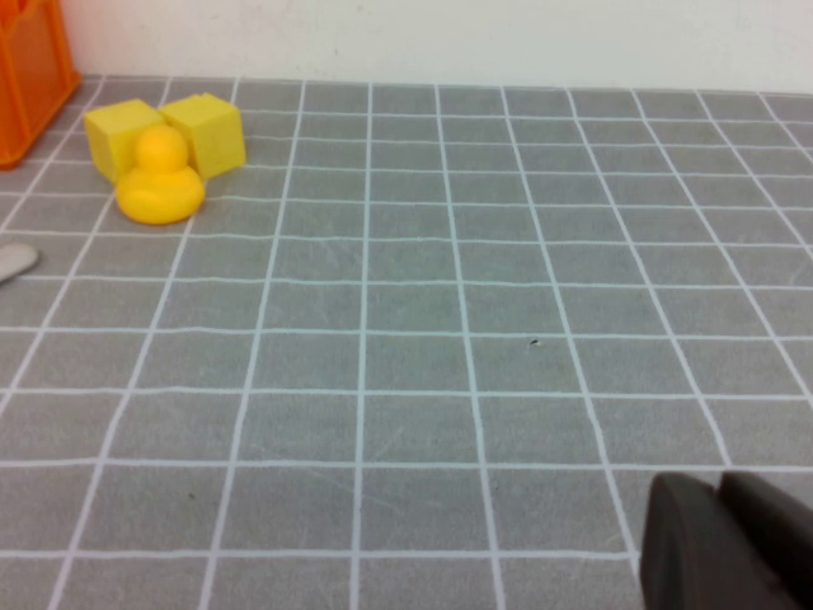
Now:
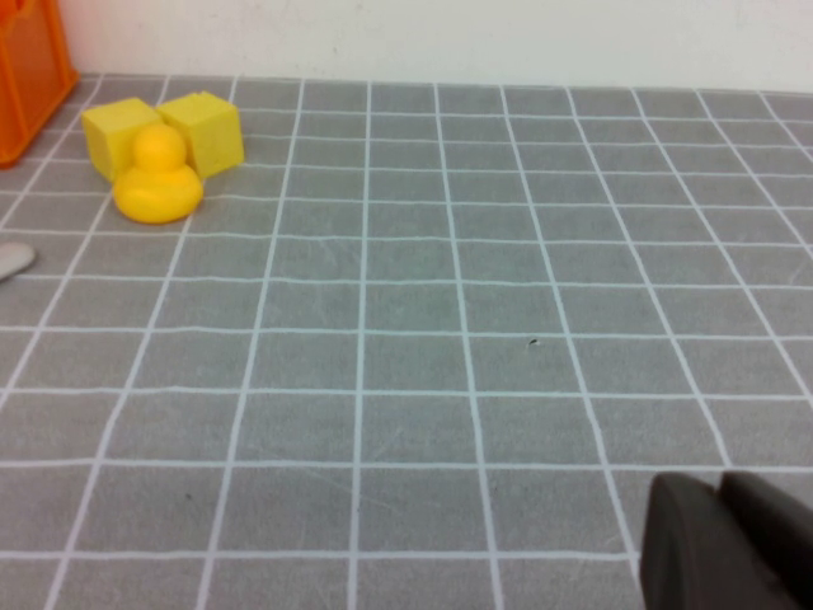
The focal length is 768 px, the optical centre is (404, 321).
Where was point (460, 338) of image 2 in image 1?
[461, 339]
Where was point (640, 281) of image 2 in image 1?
[641, 282]
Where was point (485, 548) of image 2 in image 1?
[487, 547]
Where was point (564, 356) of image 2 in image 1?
[565, 356]
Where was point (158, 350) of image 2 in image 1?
[160, 350]
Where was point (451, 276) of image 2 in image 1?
[452, 277]
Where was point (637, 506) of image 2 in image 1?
[637, 505]
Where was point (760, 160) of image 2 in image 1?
[760, 161]
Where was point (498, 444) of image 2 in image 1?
[499, 444]
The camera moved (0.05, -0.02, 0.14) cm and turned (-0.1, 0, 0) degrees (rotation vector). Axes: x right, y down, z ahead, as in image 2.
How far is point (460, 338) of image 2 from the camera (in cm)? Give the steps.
In image 1: (461, 339)
Lens distortion: small
With the camera's turn undone = (461, 339) rotated by (0.1, 0, 0) degrees = (461, 338)
Parallax in x = 461 − 460 = 1 px, too small to triangulate
Estimated depth ≈ 36.5 cm
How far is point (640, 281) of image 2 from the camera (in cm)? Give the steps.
In image 1: (641, 282)
Lens distortion: small
With the camera's turn undone = (641, 282) rotated by (0.1, 0, 0) degrees = (641, 281)
Parallax in x = 641 − 640 = 1 px, too small to triangulate
Estimated depth ≈ 40.7 cm
